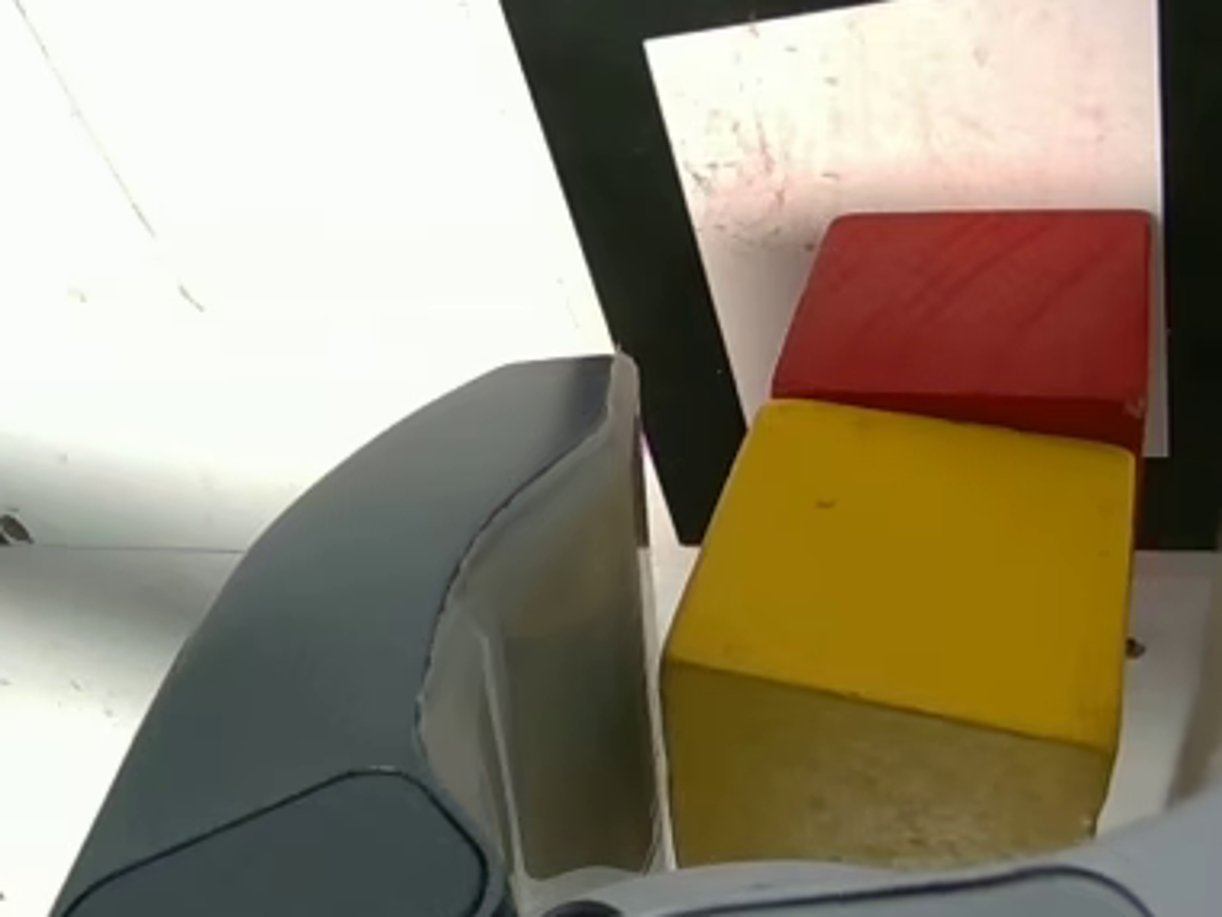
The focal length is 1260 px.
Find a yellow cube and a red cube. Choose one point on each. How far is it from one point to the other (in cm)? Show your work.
Yellow cube: pixel (895, 657), depth ≈ 11.5 cm
Red cube: pixel (979, 320), depth ≈ 14.5 cm
Gap across the image ≈ 3.8 cm
Depth gap = 14.5 − 11.5 = 3.0 cm
Straight-line distance = √(gap across the image² + depth gap²) = √(3.8² + 3.0²) = 4.8 cm
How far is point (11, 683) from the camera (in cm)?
33.8
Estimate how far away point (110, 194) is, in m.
0.209
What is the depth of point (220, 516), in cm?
25.8
